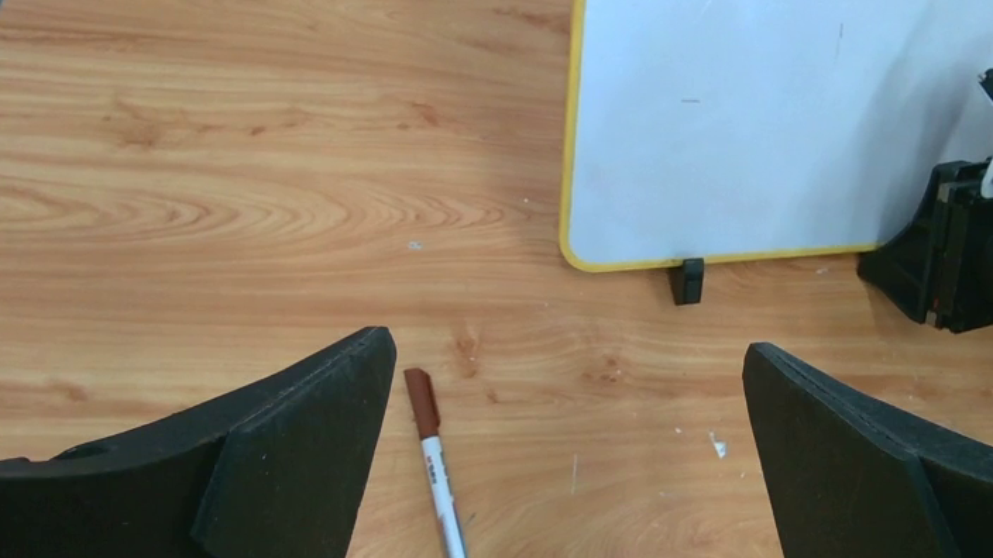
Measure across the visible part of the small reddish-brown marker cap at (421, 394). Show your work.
Real span ≈ 4.0 cm
Opposite edges: (415, 367), (431, 436)
Span in pixels = √((431 − 415)² + (436 − 367)²) = 71 px
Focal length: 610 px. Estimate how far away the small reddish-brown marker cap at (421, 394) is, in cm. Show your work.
Depth = focal length × real span ÷ span in pixels = 610 × 4.0 ÷ 71 = 34.4 cm
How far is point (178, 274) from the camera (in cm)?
36.0
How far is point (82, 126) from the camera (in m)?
0.387
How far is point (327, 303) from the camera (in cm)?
37.0
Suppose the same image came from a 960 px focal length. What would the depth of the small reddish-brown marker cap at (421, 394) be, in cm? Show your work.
Depth = focal length × real span ÷ span in pixels = 960 × 4.0 ÷ 71 = 54.1 cm
